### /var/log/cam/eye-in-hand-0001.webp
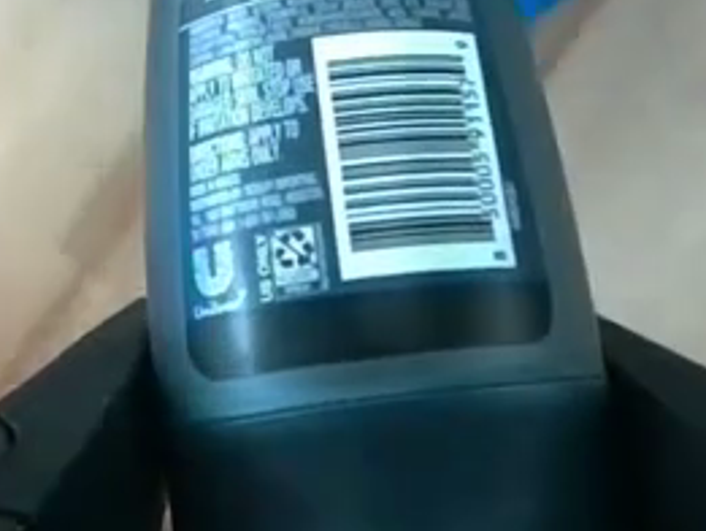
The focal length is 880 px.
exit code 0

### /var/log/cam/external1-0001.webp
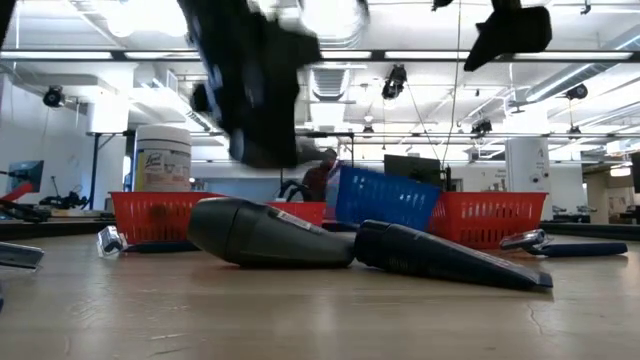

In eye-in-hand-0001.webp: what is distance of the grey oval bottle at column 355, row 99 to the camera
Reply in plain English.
Seen from the camera, the grey oval bottle at column 355, row 99 lies at a depth of 0.080 meters.
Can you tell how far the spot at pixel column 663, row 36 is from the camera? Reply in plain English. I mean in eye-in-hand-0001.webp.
Along the camera's viewing axis, the spot at pixel column 663, row 36 is 0.180 meters out.
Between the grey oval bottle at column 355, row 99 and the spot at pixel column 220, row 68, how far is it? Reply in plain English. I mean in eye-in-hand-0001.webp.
A string stretched from the spot at pixel column 220, row 68 to the grey oval bottle at column 355, row 99 would measure 0.015 meters.
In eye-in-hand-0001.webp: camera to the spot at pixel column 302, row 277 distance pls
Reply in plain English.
The spot at pixel column 302, row 277 appears at a camera distance of 0.076 meters.
